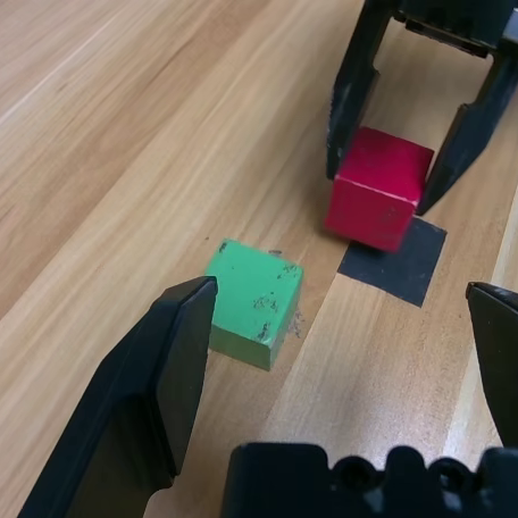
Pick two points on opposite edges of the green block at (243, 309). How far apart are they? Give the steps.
True size ≈ 5.1 cm
Edges: (227, 356), (264, 252)
Size in pixels = √((264 − 227)² + (356 − 252)²) = 110 px
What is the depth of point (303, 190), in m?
0.259
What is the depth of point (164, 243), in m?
0.236
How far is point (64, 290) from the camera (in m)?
0.220
